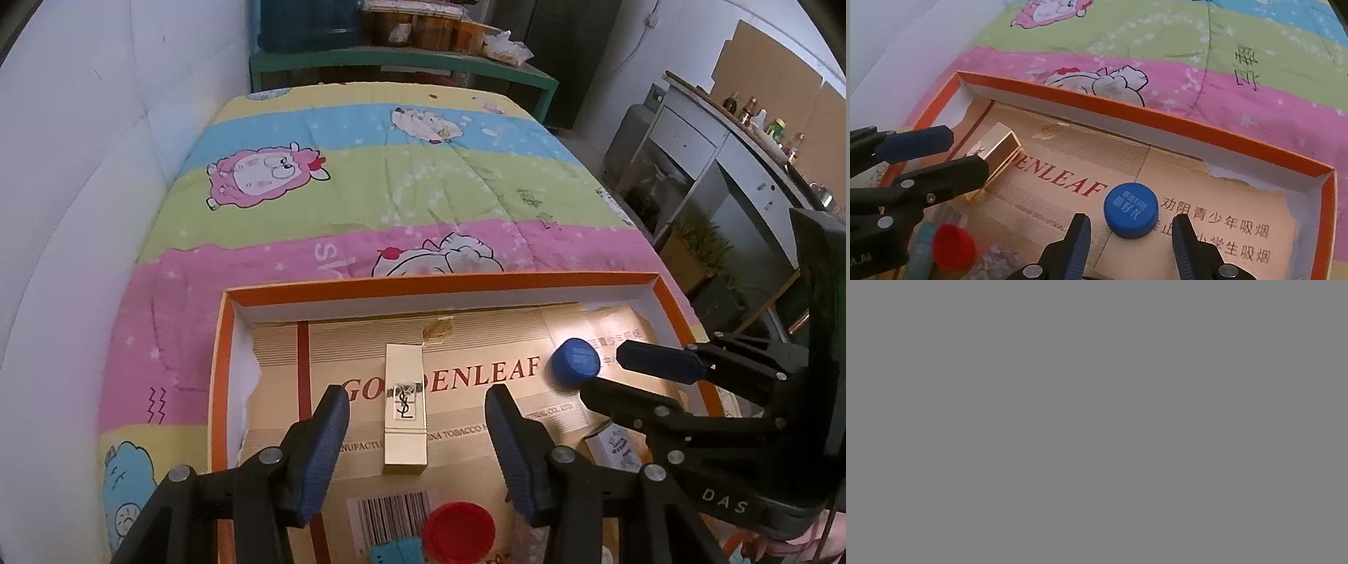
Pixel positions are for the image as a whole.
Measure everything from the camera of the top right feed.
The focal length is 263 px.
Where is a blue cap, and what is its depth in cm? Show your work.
Position in the image: (1130, 204)
Opposite edges: (1131, 182), (1131, 239)
Span in the image = 239 - 182 = 57 px
True span ≈ 3.0 cm
Depth = focal length * true span / span in the image = 263 * 3.0 / 57 = 13.8 cm
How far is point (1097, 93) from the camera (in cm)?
19.2
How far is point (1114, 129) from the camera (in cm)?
17.2
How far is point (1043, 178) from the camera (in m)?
0.16
